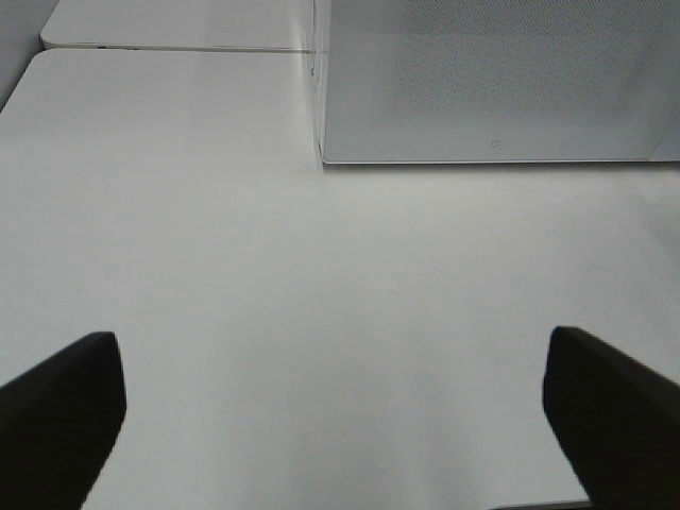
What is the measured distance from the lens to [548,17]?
431mm

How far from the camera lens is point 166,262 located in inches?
17.92

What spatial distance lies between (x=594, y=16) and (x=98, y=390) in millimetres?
465

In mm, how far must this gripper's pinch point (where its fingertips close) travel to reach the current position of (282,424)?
267

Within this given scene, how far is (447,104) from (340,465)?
1.052ft

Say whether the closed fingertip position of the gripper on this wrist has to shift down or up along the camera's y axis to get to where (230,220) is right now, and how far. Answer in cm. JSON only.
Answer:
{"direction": "up", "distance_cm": 4.2}

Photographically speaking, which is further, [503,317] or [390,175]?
[390,175]

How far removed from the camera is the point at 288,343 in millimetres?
407

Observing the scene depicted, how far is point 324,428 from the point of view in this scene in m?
0.363

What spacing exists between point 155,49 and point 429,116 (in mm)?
401

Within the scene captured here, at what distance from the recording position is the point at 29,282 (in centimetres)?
43.6

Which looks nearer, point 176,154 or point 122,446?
point 122,446

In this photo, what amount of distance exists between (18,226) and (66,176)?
2.78 inches

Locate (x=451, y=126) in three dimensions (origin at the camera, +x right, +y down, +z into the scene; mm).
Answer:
(109, -101, 506)

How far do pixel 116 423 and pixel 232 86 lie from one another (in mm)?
572

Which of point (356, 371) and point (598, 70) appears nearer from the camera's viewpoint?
point (356, 371)

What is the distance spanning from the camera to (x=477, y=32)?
0.435 metres

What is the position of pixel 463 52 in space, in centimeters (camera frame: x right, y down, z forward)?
(10.7, -15.2, 44.8)

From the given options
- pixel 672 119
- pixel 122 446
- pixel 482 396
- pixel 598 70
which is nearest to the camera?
pixel 122 446

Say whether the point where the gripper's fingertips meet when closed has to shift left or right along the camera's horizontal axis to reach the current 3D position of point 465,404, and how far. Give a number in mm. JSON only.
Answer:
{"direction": "right", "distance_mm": 92}

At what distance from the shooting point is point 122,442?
13.87 inches

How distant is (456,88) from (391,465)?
31.8 centimetres

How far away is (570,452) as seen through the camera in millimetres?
112

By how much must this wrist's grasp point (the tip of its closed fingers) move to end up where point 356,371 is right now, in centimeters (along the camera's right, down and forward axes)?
(1.4, 7.3, 27.3)

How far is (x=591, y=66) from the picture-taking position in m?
0.468

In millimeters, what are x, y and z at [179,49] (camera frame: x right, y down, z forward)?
(-208, -239, 692)

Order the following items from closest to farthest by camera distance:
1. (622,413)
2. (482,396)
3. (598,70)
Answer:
(622,413)
(482,396)
(598,70)
